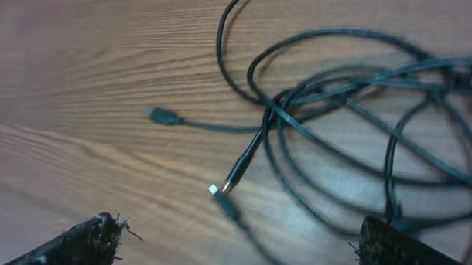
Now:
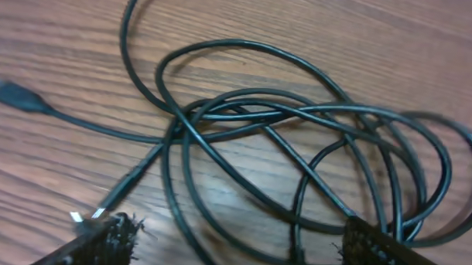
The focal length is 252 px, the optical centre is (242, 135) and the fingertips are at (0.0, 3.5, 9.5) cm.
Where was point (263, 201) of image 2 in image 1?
[353, 164]
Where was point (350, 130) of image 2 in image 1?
[436, 87]
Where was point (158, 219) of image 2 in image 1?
[269, 189]
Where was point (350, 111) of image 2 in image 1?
[435, 68]
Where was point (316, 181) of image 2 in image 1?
[404, 141]
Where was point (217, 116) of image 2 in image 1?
[301, 101]
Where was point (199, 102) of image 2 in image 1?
[283, 93]
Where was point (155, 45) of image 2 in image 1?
[243, 56]
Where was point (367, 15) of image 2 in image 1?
out of view
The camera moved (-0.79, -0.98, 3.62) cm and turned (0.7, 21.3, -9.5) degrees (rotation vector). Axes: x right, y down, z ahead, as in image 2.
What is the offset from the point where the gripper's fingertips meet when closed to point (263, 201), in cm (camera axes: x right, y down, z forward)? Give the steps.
Match in image 1: (353, 164)
Lens distortion: small
Corrected for the turn = (353, 164) rotated by (-0.7, -21.3, 9.5) degrees = (247, 174)
Disparity in y = 174 − 201 = -27 px
Pixels from centre = 174 − 135 = 39 px
Depth = (focal length × move down − pixels from centre × move ahead) / disparity = (252 × (-0.98) − 39 × 3.62) / (-27) = (-246.96 − 141.18) / (-27) = -388.14 / (-27) = 14.4 cm
Right of the camera = (x − centre x) × depth / focal length = (263 − 242) × 14.4 / 252 = 1.2 cm
Down from the camera = (y − centre y) × depth / focal length = (201 − 135) × 14.4 / 252 = 3.8 cm
From the fingertips = (right, down, depth) − fingertips = (1.2, 3.8, 14.4) − (0.0, 3.5, 9.5) = (1.2, 0.3, 4.9) cm
Between the fingers? no
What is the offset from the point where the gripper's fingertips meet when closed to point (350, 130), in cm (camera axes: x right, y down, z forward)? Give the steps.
Match in image 1: (436, 87)
Lens distortion: small
Corrected for the turn = (436, 87) rotated by (-0.7, -21.3, 9.5) degrees = (320, 118)
Disparity in x = 320 − 350 = -30 px
Pixels from centre = 320 − 242 = 78 px
Depth = (focal length × move right − pixels from centre × move ahead) / disparity = (252 × (-0.79) − 78 × 3.62) / (-30) = (-199.08 − 282.36) / (-30) = -481.44 / (-30) = 16.0 cm
Right of the camera = (x − centre x) × depth / focal length = (350 − 242) × 16.0 / 252 = 6.9 cm
Down from the camera = (y − centre y) × depth / focal length = (130 − 135) × 16.0 / 252 = -0.3 cm
From the fingertips = (right, down, depth) − fingertips = (6.9, -0.3, 16.0) − (0.0, 3.5, 9.5) = (6.9, -3.8, 6.5) cm
Between the fingers? no
